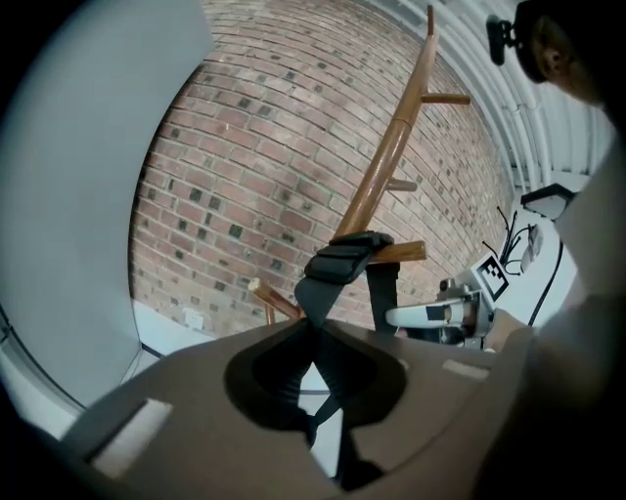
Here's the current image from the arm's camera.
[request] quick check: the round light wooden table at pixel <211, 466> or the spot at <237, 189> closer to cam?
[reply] no round light wooden table visible
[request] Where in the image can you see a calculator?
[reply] not visible
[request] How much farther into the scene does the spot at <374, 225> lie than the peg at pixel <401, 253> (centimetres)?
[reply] 42.1
